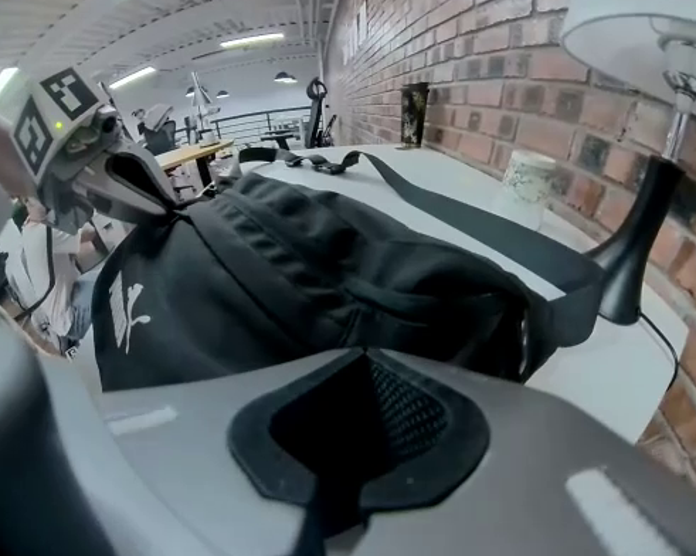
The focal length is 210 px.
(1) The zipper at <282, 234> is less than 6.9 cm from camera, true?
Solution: no
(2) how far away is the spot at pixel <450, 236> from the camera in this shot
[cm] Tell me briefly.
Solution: It's about 20.9 cm away.
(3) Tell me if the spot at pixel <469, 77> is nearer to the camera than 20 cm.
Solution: no
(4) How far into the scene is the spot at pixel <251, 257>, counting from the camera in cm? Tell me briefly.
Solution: About 12.9 cm from the camera.
